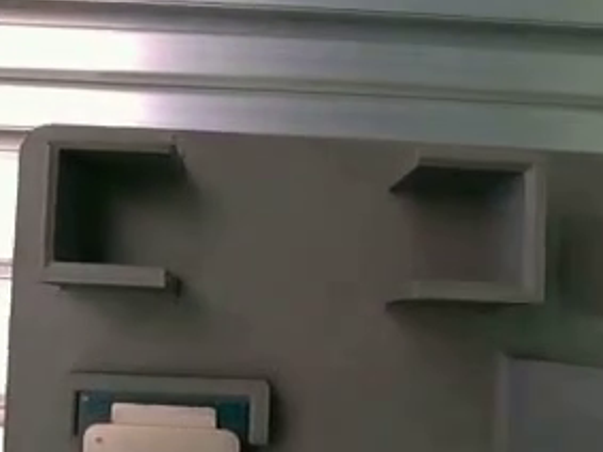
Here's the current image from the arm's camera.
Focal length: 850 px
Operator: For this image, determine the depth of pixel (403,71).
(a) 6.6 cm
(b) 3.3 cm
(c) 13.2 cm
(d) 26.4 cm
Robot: d
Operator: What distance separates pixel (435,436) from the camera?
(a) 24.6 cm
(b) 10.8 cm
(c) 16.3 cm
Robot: a
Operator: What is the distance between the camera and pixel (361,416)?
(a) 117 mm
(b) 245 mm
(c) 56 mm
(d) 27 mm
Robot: b
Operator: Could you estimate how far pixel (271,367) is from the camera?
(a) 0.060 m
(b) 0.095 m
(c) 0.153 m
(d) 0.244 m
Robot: d
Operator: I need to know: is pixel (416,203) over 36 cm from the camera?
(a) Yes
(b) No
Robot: b
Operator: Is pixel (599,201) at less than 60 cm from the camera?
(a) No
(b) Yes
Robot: b
